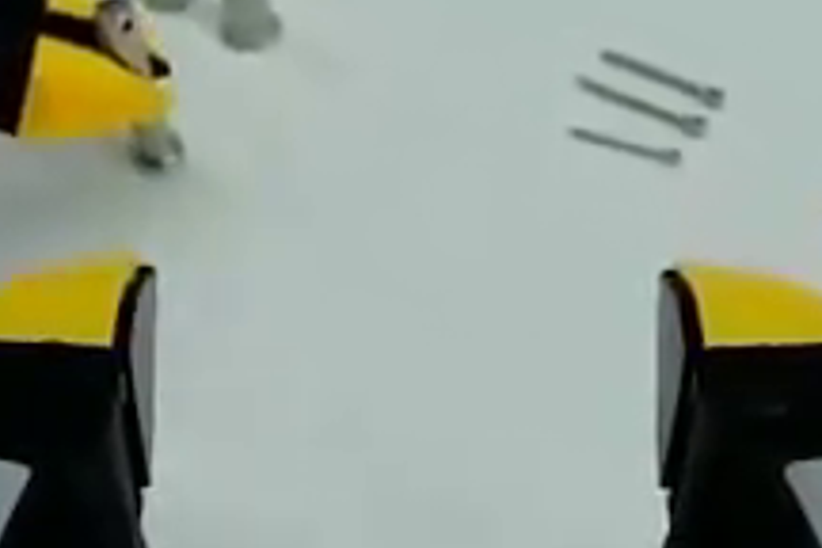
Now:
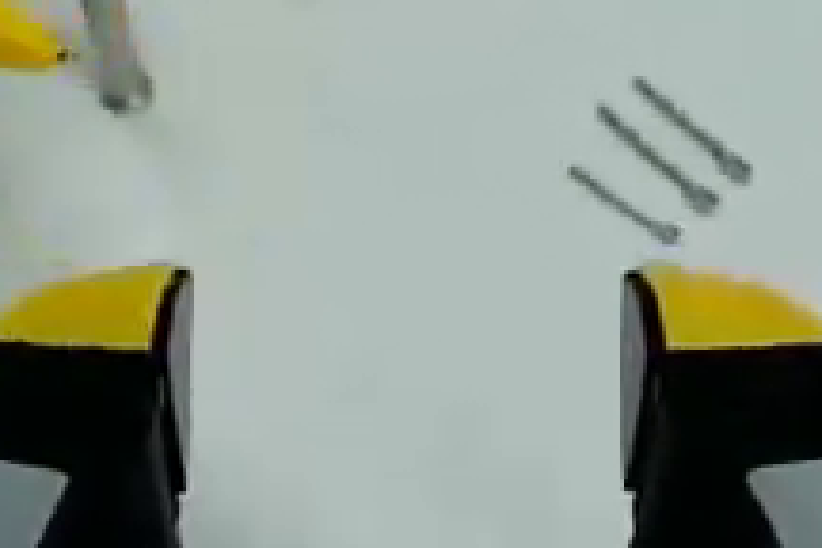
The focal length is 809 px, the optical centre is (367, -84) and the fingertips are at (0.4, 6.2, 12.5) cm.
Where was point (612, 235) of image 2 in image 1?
[612, 171]
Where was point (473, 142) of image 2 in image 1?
[476, 131]
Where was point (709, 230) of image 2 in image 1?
[701, 150]
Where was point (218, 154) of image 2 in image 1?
[254, 192]
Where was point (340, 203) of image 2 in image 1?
[375, 205]
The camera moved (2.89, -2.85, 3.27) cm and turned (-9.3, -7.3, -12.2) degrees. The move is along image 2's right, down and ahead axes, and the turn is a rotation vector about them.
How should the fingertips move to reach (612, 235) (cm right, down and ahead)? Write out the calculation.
In image 1: (612, 171)
Lens distortion: noticeable, but triangulation still works here
Corrected for the turn = (612, 171) rotated by (9.3, 7.3, 12.2) degrees = (669, 97)
Disparity in y = 97 − 235 = -138 px
Pixels from centre = 97 − (-84) = 181 px
Depth = (focal length × move down − pixels from centre × move ahead) ÷ disparity = (809 × (-2.85) − 181 × 3.27) ÷ (-138) = (-2305.65 − 591.87) ÷ (-138) = -2897.52 ÷ (-138) = 21.0 cm
Right of the camera ≈ 7.0 cm
Down from the camera ≈ 9.1 cm
Offset = (right, down, depth) − fingertips = (7.0, 9.1, 21.0) − (0.4, 6.2, 12.5) = (6.6, 2.9, 8.5) cm
Would closing now pinch that exact spot? no
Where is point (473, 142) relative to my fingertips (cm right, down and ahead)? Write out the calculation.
In image 1: (476, 131)
Lens distortion: small
Corrected for the turn = (476, 131) rotated by (9.3, 7.3, 12.2) degrees = (543, 28)
Disparity in y = 28 − 142 = -114 px
Pixels from centre = 28 − (-84) = 112 px
Depth = (focal length × move down − pixels from centre × move ahead) ÷ disparity = (809 × (-2.85) − 112 × 3.27) ÷ (-114) = (-2305.65 − 366.24) ÷ (-114) = -2671.89 ÷ (-114) = 23.4 cm
Right of the camera ≈ 3.2 cm
Down from the camera ≈ 6.8 cm
Offset = (right, down, depth) − fingertips = (3.2, 6.8, 23.4) − (0.4, 6.2, 12.5) = (2.8, 0.6, 10.9) cm
Would closing now pinch that exact spot? no
